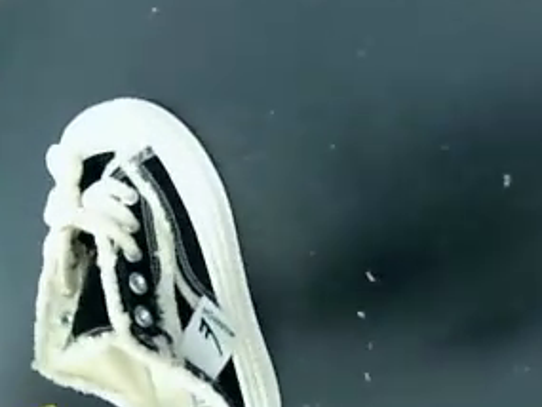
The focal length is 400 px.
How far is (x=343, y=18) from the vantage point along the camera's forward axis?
8.83 inches

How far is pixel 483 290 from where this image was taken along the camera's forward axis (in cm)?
19.6

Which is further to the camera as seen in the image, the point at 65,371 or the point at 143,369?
the point at 143,369

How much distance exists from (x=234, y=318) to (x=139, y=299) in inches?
2.59

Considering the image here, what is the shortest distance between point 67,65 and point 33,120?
68mm

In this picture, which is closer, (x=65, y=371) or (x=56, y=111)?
(x=65, y=371)

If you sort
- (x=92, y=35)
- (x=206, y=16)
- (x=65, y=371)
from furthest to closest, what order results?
(x=92, y=35)
(x=206, y=16)
(x=65, y=371)

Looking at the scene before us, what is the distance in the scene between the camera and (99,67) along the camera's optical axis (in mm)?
300

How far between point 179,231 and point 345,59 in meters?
0.141

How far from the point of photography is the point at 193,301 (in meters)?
0.211

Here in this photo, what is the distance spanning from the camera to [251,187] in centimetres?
25.0

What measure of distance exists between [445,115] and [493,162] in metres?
0.036

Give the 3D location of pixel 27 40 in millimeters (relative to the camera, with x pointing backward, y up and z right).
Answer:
(-346, 193, -245)

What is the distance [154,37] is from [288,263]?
195 mm

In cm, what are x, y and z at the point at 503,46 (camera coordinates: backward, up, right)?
(-18.9, 9.9, 13.1)

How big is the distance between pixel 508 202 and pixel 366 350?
0.397 ft

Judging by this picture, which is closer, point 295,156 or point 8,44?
point 295,156

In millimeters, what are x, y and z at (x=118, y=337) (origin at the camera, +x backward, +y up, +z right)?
(-164, -59, -69)

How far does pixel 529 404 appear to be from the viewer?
18.0cm

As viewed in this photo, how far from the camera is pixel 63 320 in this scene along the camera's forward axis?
0.663ft

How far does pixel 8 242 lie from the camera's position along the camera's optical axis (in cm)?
36.2

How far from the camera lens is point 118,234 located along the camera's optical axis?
19.3 centimetres

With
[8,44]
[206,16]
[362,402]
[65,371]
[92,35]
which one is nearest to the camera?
[65,371]
